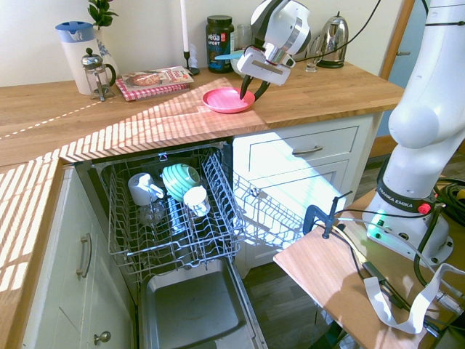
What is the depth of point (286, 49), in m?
0.841
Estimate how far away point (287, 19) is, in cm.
79.1
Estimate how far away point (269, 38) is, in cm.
81.7
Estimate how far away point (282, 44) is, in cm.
82.8
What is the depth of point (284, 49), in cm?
84.9
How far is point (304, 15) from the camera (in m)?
0.835
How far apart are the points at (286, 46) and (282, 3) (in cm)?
12.5
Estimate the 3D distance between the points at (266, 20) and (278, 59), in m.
0.176
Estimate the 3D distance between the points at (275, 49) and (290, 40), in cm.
10.9
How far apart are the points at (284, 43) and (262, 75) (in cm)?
17.4
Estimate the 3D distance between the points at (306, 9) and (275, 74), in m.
0.220
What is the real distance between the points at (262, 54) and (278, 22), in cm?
15.8
